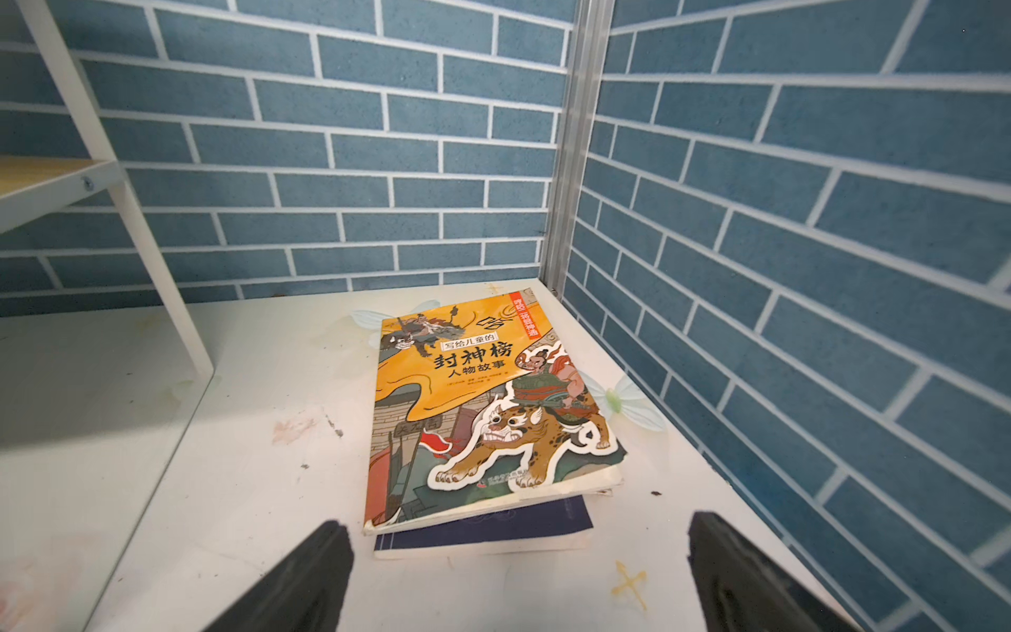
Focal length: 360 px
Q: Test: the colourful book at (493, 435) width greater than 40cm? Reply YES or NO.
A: NO
